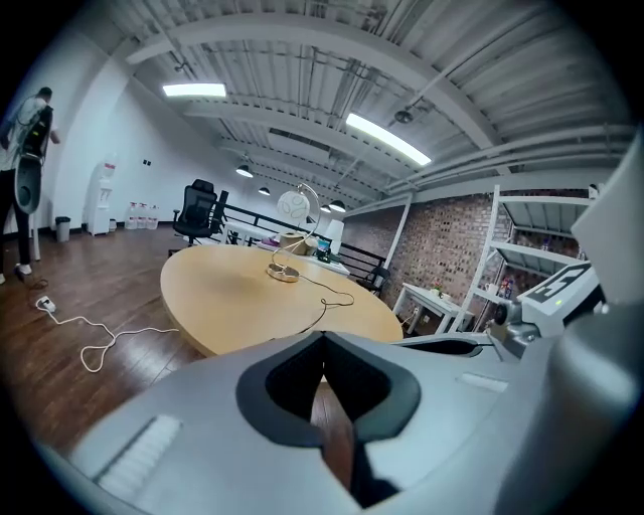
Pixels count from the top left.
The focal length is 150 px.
Q1. how far away is the surface at column 445, row 284 from the camera in this shot
(in meters) Answer in JSON.
A1. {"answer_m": 1.81}

Q2. Work out how far the surface at column 425, row 221 is from the camera's viewpoint. (in meters) Answer in JSON.
A2. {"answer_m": 2.52}

Q3. Estimate depth: the surface at column 412, row 321. (in meters) Answer in JSON.
A3. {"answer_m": 2.11}

Q4. The surface at column 411, row 329 is it farther from camera than the surface at column 304, row 319? Answer in JSON.
A4. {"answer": true}

Q5. How far does the camera sit from the surface at column 358, row 318 in meters? Answer in JSON.
A5. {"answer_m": 0.51}

Q6. For the log: distance between the surface at column 358, row 318 and the surface at column 376, row 225 in meters? Answer in JSON.
A6. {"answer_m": 4.20}

Q7. The surface at column 412, row 321 to the surface at column 425, row 221, how far in meters? Answer in JSON.
A7. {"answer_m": 1.82}

Q8. How far away does the surface at column 376, row 225 sit from the point where this was shot in meters? Answer in JSON.
A8. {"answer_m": 4.27}

